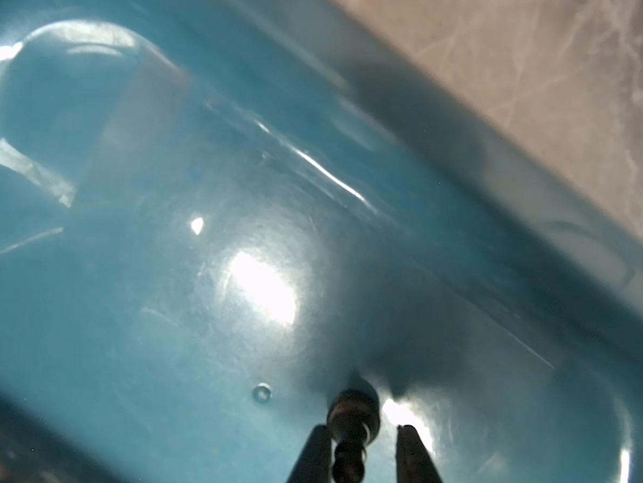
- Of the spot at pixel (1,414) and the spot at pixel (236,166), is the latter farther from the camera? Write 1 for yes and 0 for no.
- 0
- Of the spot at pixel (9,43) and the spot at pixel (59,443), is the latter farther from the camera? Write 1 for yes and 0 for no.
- 1
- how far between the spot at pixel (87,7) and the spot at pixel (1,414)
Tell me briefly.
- From the spot at pixel (87,7) to the spot at pixel (1,414) it is 4.7 inches.
